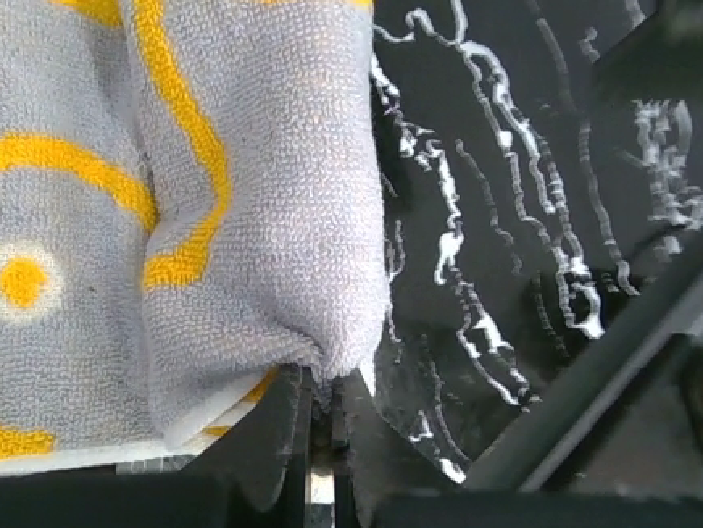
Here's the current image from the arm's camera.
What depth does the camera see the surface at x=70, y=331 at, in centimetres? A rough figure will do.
I'd estimate 15 centimetres.
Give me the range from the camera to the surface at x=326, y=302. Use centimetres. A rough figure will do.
The depth is 13 centimetres.
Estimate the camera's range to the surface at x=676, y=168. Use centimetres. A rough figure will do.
34 centimetres or so.
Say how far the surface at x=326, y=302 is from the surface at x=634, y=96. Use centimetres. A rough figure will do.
It comes to 13 centimetres.
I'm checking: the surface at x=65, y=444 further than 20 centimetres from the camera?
nope
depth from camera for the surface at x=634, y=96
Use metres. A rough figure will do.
Looks like 0.20 metres.
